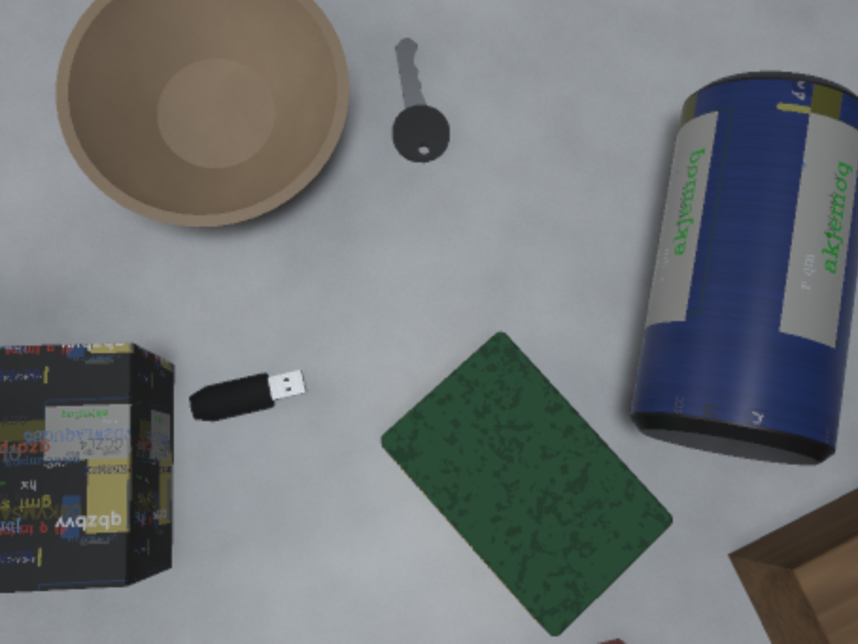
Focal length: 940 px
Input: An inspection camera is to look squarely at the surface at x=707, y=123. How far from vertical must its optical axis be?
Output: 60 degrees
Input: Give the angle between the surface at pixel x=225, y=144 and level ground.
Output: 0 degrees
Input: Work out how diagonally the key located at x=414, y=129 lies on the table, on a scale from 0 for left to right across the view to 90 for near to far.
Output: 90 degrees
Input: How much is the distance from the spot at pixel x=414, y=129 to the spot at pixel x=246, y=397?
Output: 11.8 cm
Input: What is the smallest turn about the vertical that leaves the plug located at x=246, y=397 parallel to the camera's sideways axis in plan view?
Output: 13 degrees
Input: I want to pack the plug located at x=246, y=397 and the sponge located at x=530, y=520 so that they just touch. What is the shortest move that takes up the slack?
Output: 3.1 cm
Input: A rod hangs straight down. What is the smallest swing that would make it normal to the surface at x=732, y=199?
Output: 36 degrees
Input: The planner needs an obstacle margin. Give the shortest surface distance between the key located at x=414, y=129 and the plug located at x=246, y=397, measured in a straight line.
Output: 8.9 cm
